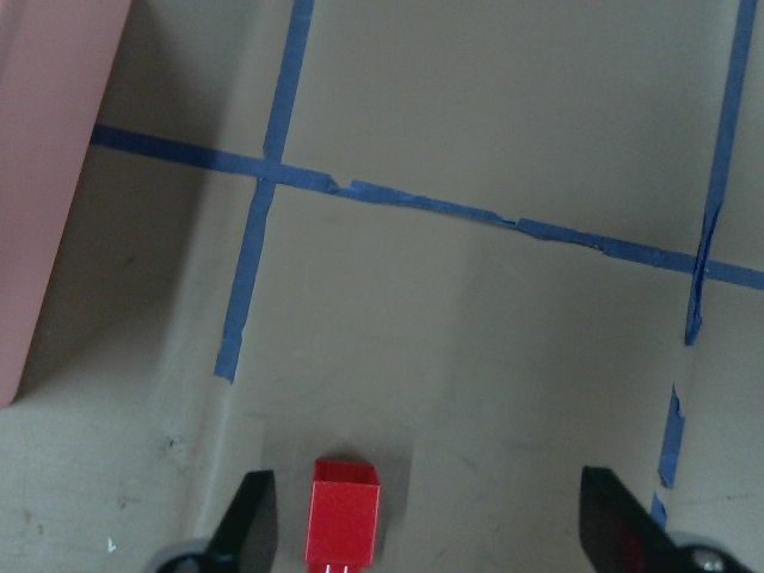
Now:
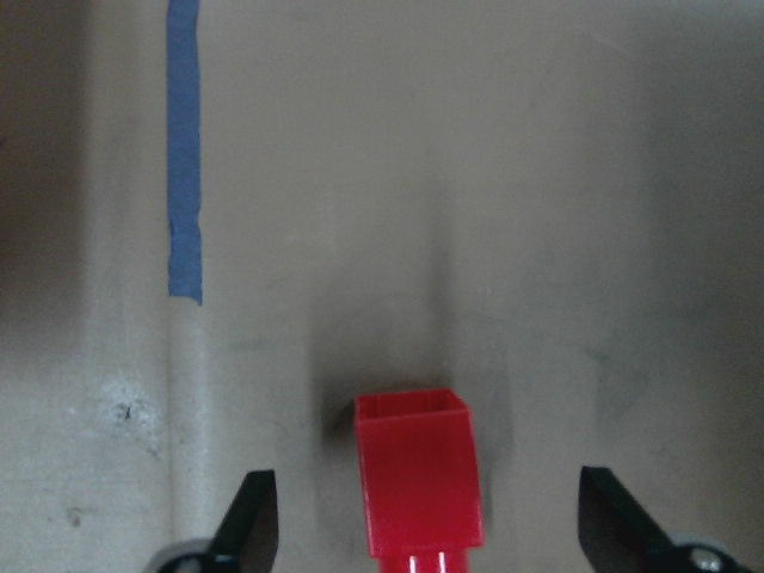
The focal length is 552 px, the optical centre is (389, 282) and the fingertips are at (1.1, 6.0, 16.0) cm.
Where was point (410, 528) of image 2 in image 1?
[330, 548]
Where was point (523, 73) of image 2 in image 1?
[458, 280]
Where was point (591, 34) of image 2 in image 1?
[505, 265]
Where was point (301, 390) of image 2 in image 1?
[281, 450]
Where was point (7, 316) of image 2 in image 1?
[112, 371]
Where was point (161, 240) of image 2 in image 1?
[217, 340]
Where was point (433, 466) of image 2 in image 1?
[352, 515]
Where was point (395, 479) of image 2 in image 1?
[328, 516]
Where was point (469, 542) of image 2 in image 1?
[364, 564]
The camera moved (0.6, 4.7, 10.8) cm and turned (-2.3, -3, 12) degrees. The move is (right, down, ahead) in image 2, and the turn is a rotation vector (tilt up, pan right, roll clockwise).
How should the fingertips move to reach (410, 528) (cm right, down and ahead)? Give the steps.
In image 1: (330, 548)
Lens distortion: small
With the camera's turn undone = (330, 548) rotated by (2.3, 3, -12) degrees = (413, 524)
Disparity in y = 524 − 528 = -4 px, too small to triangulate
Depth by eye ≈ 14.6 cm
Right of the camera = (x − centre x) × depth ÷ focal length = (410 − 389) × 14.6 ÷ 552 = 0.6 cm
Down from the camera = (y − centre y) × depth ÷ focal length = (528 − 282) × 14.6 ÷ 552 = 6.5 cm
From the fingertips = (right, down, depth) − fingertips = (0.6, 6.5, 14.6) − (1.1, 6.0, 16.0) = (-0.5, 0.5, -1.4) cm
If I closed now, would that point be between the fingertips? yes
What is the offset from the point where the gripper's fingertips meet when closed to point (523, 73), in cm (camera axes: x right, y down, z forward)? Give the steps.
In image 1: (458, 280)
Lens distortion: small
With the camera's turn undone = (458, 280) rotated by (2.3, 3, -12) degrees = (483, 240)
Disparity in y = 240 − 73 = 167 px
Pixels from centre = 240 − 282 = -42 px
Depth = (focal length × move down − pixels from centre × move ahead) ÷ disparity = (552 × 4.7 − (-42) × 10.8) ÷ 167 = (2594.4 − (-453.6)) ÷ 167 = 3048 ÷ 167 = 18.3 cm
Right of the camera = (x − centre x) × depth ÷ focal length = (523 − 389) × 18.3 ÷ 552 = 4.4 cm
Down from the camera = (y − centre y) × depth ÷ focal length = (73 − 282) × 18.3 ÷ 552 = -6.9 cm
From the fingertips = (right, down, depth) − fingertips = (4.4, -6.9, 18.3) − (1.1, 6.0, 16.0) = (3.3, -12.9, 2.3) cm
If I closed now, would that point be between the fingertips? no
